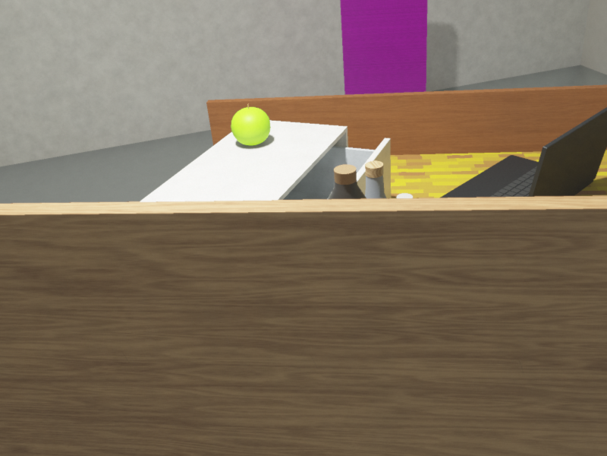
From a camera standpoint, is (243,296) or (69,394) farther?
(69,394)

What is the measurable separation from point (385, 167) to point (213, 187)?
37.5 cm

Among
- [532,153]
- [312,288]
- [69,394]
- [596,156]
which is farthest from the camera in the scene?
[532,153]

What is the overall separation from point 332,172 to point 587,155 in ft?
1.739

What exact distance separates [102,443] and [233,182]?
0.588m

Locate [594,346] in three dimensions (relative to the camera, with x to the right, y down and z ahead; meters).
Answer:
(0.240, 0.098, 0.518)

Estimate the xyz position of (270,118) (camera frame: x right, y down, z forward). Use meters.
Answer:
(-0.085, -0.282, 1.615)

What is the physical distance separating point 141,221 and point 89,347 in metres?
0.159

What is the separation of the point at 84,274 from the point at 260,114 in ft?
2.541

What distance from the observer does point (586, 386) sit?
0.540 meters

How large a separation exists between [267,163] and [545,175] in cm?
52.4

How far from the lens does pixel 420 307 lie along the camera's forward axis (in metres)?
0.520

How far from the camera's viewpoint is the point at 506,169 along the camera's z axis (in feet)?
4.830

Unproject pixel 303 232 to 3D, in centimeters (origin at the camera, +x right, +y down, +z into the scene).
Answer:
(0.0, 0.4, 49.8)

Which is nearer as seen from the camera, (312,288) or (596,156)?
(312,288)

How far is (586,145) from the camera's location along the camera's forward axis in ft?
4.137

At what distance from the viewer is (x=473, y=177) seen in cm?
144.9

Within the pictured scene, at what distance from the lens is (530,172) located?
4.734ft

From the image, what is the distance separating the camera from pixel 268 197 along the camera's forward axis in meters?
1.092

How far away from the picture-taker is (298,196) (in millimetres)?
1437

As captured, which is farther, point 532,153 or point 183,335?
point 532,153

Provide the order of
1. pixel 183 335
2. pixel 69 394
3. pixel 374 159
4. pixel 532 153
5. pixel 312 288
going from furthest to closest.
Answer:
1. pixel 532 153
2. pixel 374 159
3. pixel 69 394
4. pixel 183 335
5. pixel 312 288

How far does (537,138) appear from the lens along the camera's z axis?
1.552 meters
